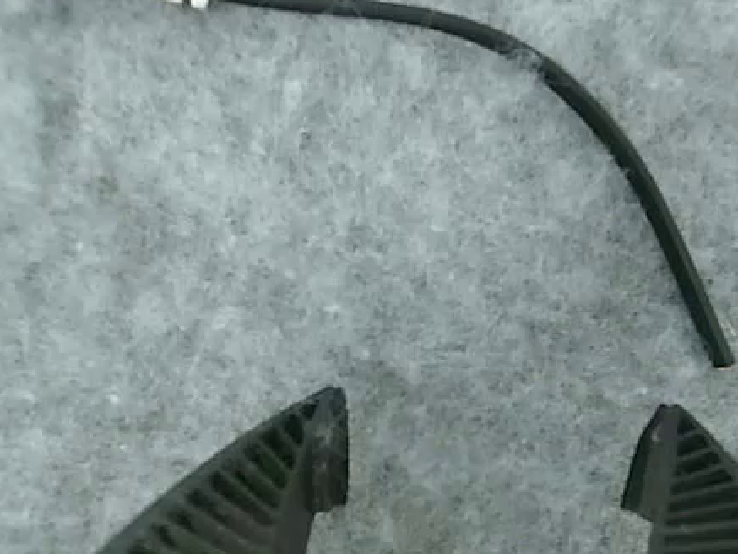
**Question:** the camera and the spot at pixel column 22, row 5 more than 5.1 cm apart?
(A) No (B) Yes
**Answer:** (B)

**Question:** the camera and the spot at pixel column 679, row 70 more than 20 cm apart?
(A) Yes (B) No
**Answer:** (B)

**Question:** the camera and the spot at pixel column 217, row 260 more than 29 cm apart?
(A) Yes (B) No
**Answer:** (B)

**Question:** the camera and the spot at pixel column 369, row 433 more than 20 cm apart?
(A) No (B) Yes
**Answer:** (A)

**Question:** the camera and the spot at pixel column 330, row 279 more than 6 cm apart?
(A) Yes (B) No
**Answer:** (A)

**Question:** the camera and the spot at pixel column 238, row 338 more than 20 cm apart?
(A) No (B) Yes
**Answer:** (A)

